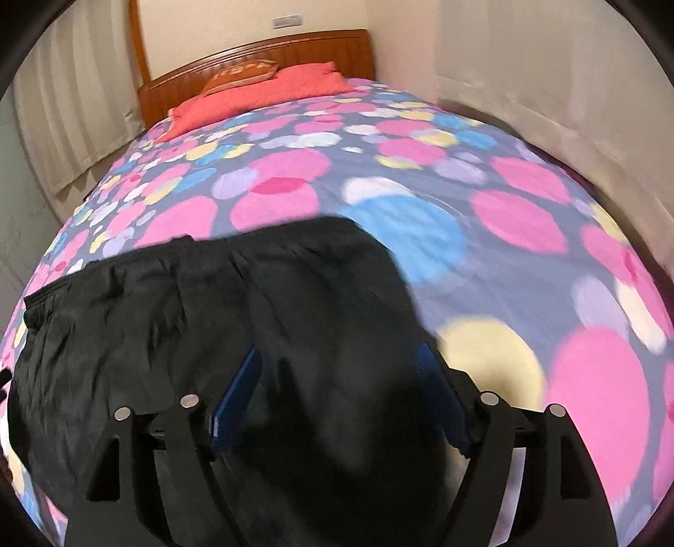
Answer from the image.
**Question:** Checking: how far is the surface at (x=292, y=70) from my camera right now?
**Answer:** 921 millimeters

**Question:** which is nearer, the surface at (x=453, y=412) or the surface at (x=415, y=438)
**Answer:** The surface at (x=453, y=412)

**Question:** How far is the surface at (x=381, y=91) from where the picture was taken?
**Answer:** 885 millimeters

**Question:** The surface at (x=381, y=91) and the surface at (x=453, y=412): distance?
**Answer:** 1197 millimeters

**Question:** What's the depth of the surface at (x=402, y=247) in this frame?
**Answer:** 242 millimeters

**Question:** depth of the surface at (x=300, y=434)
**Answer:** 118 millimeters

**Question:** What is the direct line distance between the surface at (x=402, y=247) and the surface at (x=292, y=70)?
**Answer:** 1238 millimeters

